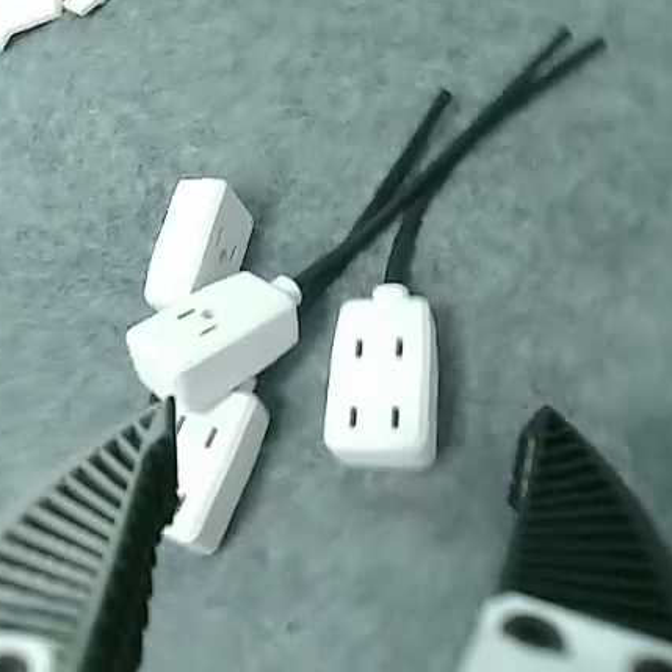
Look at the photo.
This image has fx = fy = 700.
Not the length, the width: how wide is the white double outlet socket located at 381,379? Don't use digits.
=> Three centimetres.
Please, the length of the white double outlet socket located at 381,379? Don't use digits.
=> Five centimetres.
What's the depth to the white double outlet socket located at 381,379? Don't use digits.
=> Eighteen centimetres.
